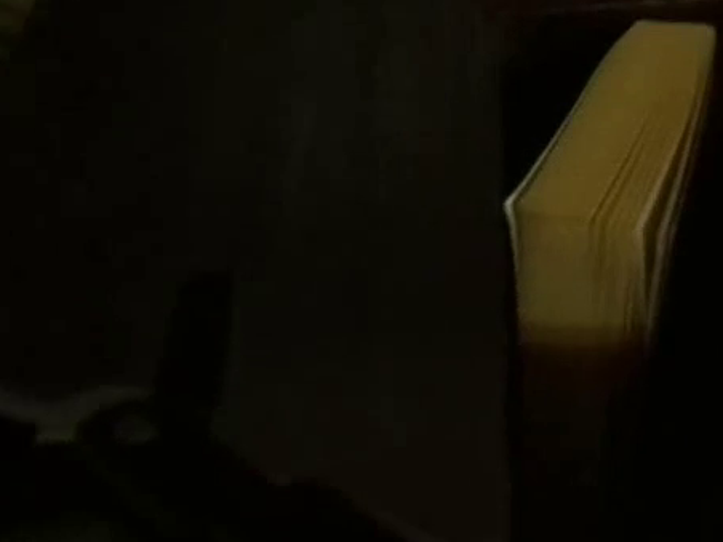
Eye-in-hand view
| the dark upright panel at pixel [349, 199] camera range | 298 mm |
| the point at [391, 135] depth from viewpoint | 320 mm |
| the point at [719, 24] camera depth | 407 mm |
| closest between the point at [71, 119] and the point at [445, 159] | The point at [71, 119] |
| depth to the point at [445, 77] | 347 mm |
